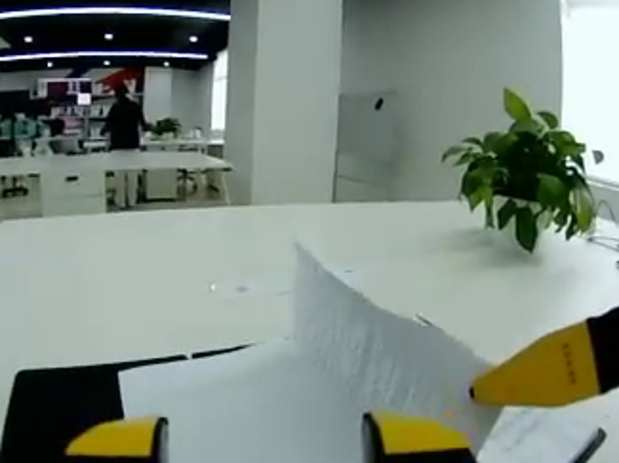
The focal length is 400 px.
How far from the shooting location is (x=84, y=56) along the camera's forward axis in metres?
5.37

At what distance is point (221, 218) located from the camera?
101.0cm

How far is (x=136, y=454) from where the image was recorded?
0.08 m

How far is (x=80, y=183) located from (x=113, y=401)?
2078 millimetres

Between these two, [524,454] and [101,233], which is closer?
[524,454]

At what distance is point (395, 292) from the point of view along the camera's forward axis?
60.9 centimetres

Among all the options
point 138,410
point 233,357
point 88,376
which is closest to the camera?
point 138,410

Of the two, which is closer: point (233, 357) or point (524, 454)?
point (524, 454)

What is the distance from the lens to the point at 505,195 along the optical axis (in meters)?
0.84

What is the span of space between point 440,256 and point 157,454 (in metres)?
0.80

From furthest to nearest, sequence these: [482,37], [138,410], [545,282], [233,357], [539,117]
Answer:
1. [482,37]
2. [539,117]
3. [545,282]
4. [233,357]
5. [138,410]

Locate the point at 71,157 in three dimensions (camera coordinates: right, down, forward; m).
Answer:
(-1.686, -0.541, 2.468)

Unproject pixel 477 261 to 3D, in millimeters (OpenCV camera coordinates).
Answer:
(357, 63, 799)

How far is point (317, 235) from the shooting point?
0.91 meters

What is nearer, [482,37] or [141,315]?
[141,315]

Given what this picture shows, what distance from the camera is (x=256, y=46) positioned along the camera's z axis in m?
2.67

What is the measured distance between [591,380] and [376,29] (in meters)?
4.05

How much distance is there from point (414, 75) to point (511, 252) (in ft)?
8.90

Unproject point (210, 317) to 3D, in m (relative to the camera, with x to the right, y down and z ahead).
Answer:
(-0.123, 0.108, 0.484)

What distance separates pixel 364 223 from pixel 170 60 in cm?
610.8

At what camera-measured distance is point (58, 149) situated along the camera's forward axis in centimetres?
325.3

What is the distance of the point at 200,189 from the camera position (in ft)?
16.38

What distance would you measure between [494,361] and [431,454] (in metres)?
0.40
